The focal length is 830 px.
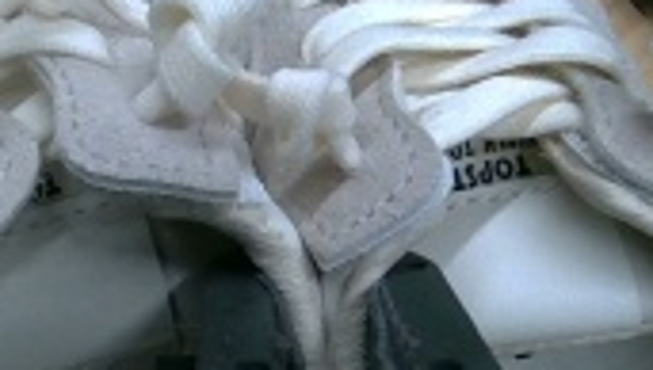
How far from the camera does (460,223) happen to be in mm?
107

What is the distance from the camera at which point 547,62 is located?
0.355 ft

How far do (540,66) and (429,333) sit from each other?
0.042 meters

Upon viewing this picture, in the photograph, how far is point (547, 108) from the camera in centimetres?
10.6

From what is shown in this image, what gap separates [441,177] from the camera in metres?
0.094

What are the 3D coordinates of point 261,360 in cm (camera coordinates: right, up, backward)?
(-0.6, -1.7, -7.8)

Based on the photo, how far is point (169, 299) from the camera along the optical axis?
0.097m

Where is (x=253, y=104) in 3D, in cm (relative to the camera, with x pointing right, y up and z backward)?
(-0.9, 0.9, -9.7)

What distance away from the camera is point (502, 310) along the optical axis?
0.106 metres

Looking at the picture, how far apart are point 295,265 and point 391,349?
1.6 cm

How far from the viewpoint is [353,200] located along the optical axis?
95mm

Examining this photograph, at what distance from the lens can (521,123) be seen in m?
0.105

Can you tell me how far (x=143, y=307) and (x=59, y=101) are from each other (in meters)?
0.026

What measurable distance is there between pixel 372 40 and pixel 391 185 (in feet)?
0.063

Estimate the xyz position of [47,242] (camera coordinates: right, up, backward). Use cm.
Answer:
(-3.2, -0.7, -9.3)

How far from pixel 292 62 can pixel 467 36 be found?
22 millimetres

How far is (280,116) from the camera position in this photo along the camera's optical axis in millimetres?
96
